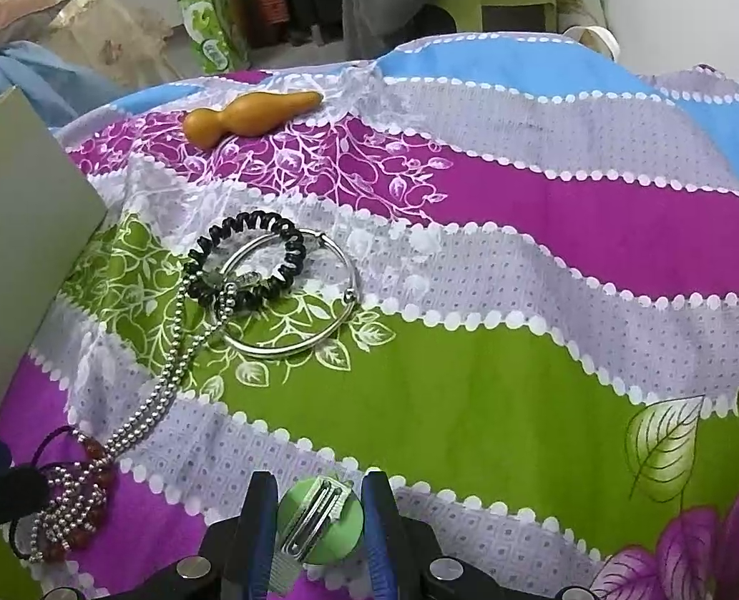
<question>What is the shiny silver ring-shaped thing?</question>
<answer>A metal bangle</answer>
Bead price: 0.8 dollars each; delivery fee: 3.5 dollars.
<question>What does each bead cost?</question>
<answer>Each bead costs 0.8 dollars.</answer>
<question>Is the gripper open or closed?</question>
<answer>Partly open, around an object</answer>
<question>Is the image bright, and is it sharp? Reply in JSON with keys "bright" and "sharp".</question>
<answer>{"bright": true, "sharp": false}</answer>
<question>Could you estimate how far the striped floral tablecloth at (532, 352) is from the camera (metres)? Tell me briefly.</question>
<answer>0.148 m or so.</answer>
